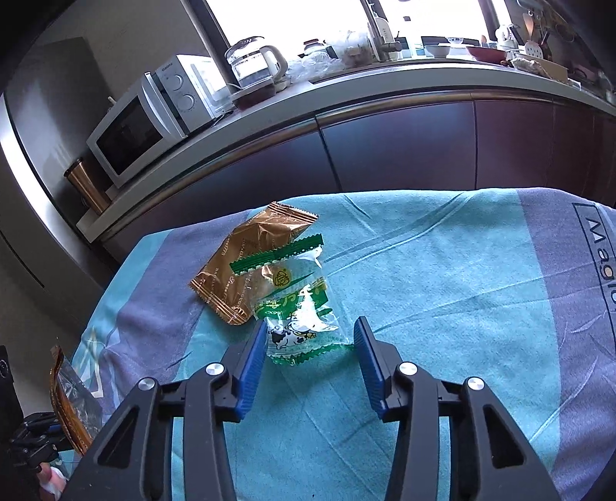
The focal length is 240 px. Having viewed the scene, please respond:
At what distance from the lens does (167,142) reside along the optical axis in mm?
507

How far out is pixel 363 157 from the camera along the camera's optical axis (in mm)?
422

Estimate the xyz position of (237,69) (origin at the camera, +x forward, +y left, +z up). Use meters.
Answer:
(0.597, 0.261, 0.707)

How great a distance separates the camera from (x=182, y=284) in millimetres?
218

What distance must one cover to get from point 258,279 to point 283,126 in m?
0.359

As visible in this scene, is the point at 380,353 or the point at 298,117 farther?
the point at 298,117

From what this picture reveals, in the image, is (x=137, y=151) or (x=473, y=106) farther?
(x=137, y=151)

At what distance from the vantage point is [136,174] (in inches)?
22.80

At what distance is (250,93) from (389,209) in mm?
577

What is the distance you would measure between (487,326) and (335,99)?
1.342 ft

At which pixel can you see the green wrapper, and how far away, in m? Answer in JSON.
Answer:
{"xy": [297, 308], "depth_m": 0.127}

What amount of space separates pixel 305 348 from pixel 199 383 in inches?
2.44

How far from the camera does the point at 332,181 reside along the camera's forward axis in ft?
1.520

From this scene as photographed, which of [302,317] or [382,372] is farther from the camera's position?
[302,317]

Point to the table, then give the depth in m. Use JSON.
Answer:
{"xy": [443, 308], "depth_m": 0.117}

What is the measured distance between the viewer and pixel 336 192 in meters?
0.482

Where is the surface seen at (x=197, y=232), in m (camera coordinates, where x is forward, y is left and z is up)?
(0.274, 0.143, 0.042)

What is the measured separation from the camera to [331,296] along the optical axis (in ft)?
0.490

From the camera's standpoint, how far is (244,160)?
417 millimetres
